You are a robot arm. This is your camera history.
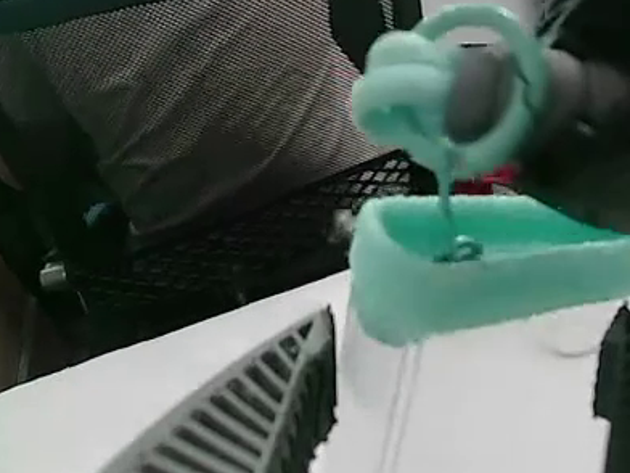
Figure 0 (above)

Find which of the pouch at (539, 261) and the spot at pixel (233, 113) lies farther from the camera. Looks like the spot at pixel (233, 113).
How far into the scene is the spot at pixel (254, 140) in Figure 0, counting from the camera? Roughly 0.760 meters.
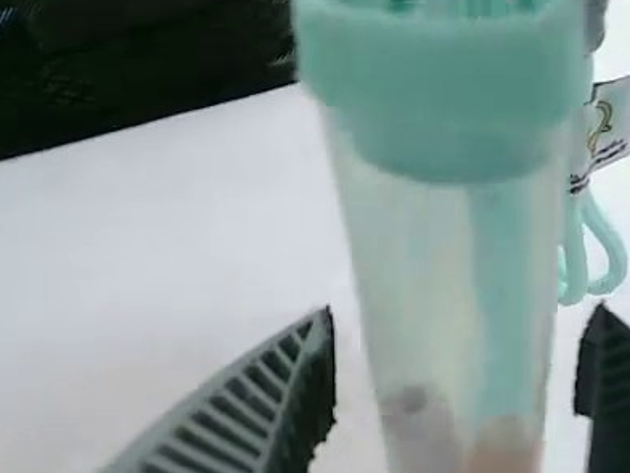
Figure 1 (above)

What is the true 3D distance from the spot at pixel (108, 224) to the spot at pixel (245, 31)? It's about 0.352 meters.
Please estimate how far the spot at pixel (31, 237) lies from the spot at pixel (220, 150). I get 0.111 meters.
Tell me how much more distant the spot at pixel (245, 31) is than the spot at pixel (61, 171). The spot at pixel (245, 31) is farther by 0.247 meters.
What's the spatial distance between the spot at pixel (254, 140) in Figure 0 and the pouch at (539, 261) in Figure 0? 0.654 meters
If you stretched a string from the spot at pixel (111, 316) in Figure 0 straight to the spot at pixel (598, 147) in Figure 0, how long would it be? My estimate is 0.777 meters.
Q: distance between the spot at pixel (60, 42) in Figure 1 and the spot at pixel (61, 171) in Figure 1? Just about 0.279 meters.
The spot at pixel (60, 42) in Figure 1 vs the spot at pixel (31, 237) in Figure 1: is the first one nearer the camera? no
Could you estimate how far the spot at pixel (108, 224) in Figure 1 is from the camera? Looks like 0.399 meters.
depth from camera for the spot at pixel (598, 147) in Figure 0 About 0.097 meters.
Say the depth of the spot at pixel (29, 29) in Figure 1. Roughly 0.662 meters.
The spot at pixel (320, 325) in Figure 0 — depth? The depth is 0.126 meters.
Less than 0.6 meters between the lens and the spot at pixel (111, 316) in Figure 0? no
